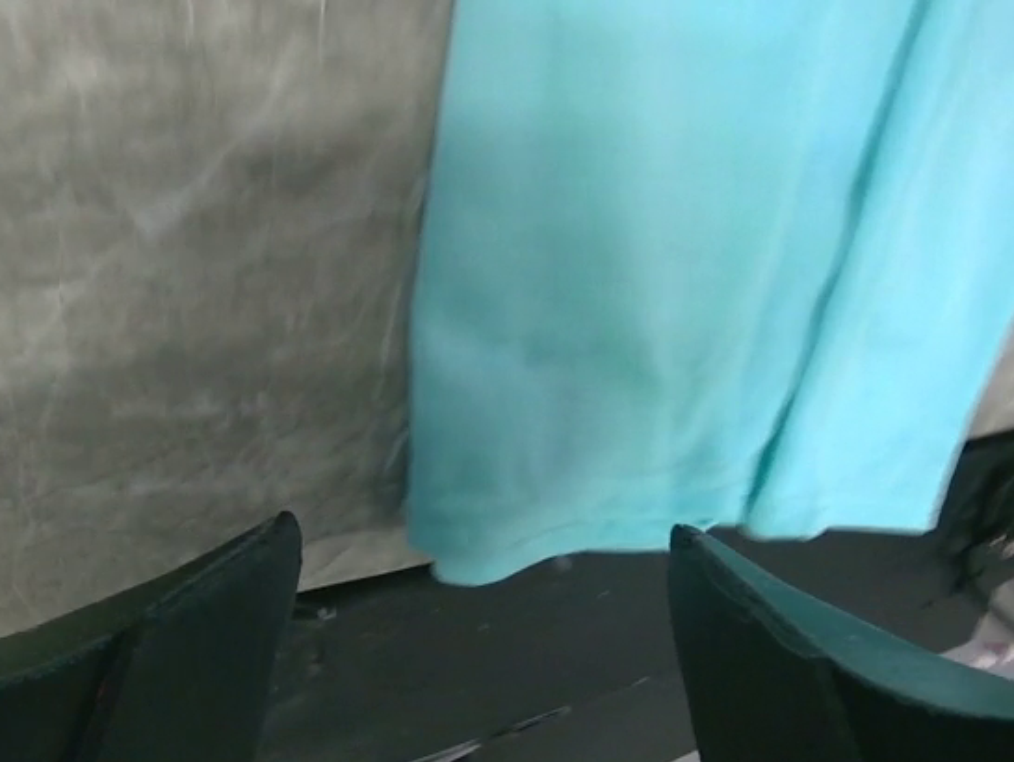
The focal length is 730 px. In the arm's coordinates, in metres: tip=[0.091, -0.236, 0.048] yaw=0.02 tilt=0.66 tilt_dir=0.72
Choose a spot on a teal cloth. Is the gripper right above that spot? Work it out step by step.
Teal cloth: at (738, 236)
Going straight down, the gripper lands at: (412, 466)
Gap right in the picture ≈ 0.101 m
Gap up in the picture ≈ 0.045 m
Picture right, in the arm's axes = (cos(yaw), sin(yaw)) = (cos(0.02), sin(0.02)) = (1.000, 0.020)
Picture up, in the arm's axes = (-sin(yaw), cos(yaw)) = (-0.020, 1.000)
Move = gap right * picture right + gap up * picture up = 0.101 * (1.000, 0.020) + 0.045 * (-0.020, 1.000) = (0.100, 0.047) m
New position = tip + move = (0.091, -0.236) + (0.100, 0.047) = (0.191, -0.189) m
Length of the move = sqrt(0.100^2 + 0.047^2) = 0.110 m
Lined up (within 0.02 m)? 0.110 >= 0.02, so no
